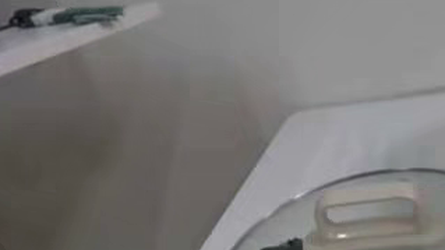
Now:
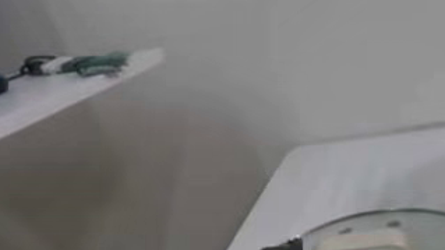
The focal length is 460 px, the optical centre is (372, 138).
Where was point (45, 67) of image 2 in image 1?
[36, 18]
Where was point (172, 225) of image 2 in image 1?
[169, 191]
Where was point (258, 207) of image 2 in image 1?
[259, 168]
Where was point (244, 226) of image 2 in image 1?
[244, 187]
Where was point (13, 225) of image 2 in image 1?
[7, 189]
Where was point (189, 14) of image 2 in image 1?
out of view
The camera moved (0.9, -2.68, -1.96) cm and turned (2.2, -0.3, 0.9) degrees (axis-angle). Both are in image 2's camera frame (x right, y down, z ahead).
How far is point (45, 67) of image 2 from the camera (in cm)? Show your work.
Match in image 1: (36, 18)
Lens distortion: too large to triangulate
Depth ≈ 58.0 cm
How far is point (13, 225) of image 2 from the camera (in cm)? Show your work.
Match in image 1: (7, 189)
Lens distortion: too large to triangulate
Depth ≈ 88.4 cm
